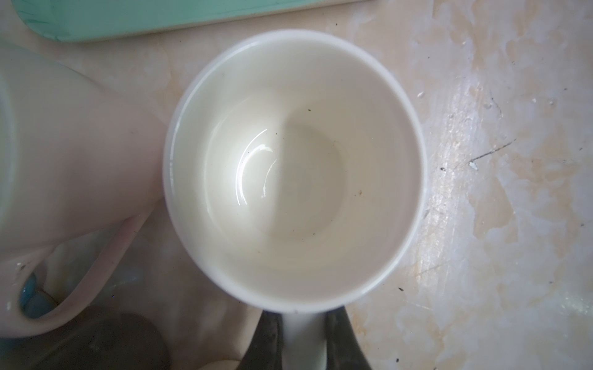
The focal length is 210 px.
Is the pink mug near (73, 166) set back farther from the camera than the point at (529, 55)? No
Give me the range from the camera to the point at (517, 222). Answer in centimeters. About 14.7 cm
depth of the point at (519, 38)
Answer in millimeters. About 144 mm
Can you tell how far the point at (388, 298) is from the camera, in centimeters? About 15.5 cm
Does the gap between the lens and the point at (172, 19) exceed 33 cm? No
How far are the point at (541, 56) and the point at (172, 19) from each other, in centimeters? About 26.8 cm
